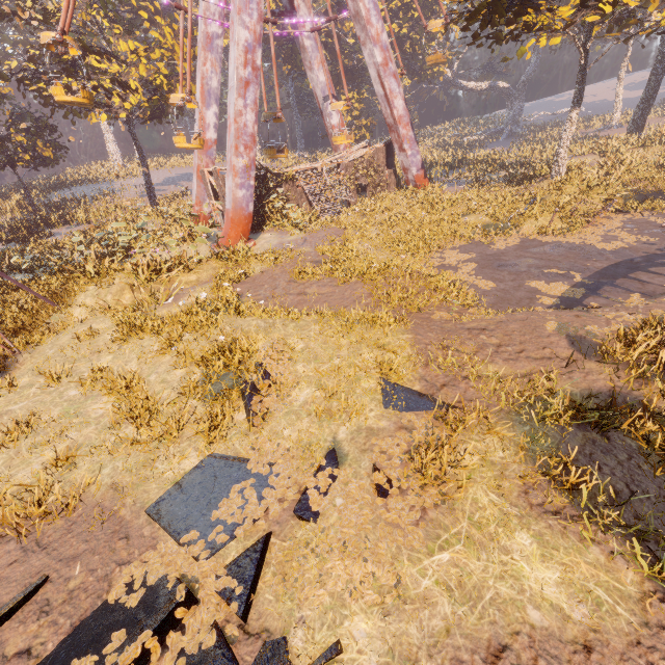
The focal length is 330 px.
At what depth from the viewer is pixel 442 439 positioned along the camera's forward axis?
5383mm

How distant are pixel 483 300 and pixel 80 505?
36.9 feet

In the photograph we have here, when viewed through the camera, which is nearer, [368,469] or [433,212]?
[368,469]

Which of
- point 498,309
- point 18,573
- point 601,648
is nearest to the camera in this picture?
point 601,648

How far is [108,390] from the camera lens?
8.74 metres

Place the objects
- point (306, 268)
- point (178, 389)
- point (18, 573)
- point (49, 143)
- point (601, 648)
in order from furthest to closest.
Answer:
point (49, 143), point (306, 268), point (178, 389), point (18, 573), point (601, 648)

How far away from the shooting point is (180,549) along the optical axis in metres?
4.90

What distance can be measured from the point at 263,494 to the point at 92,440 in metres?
4.38

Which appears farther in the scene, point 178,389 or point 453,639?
point 178,389

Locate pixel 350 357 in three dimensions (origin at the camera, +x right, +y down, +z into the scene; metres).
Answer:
(0.43, 0.60, 7.82)

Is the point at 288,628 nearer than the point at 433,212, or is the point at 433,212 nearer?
the point at 288,628

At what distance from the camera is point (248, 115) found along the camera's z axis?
17.3 metres

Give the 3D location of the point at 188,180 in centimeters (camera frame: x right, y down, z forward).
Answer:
(-1831, -1937, 4231)

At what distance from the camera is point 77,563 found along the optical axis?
4.94 meters

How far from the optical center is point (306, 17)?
76.1 feet

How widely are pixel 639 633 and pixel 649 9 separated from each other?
2624cm

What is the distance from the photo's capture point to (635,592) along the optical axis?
12.1ft

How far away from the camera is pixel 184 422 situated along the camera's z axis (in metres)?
6.96

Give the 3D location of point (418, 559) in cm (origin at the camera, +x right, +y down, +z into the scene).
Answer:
(108, 286, 420)

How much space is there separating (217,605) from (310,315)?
7.26 meters

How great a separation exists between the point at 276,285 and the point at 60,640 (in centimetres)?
1053

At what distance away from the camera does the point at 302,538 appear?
4715 mm

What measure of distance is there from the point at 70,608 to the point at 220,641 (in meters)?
2.29
